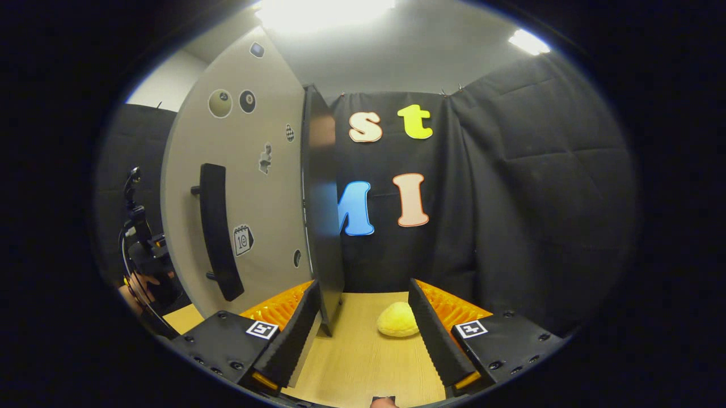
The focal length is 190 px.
Quick one: how much further out is point (401, 124) than point (461, 204) in inches? Answer in JSON.
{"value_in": 4.9}
Quick one: how much further out is point (357, 196) than point (241, 171) in inches? Answer in JSON.
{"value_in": 28.1}
Quick one: how much further out is point (418, 251) than point (285, 219) in inches? Answer in JSON.
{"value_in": 21.2}
depth from camera for point (423, 101)
I need it in inches. Answer in JSON.
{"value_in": 36.7}
Checking: how far is point (423, 101) from point (285, 219) in inches? Answer in JSON.
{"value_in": 45.1}
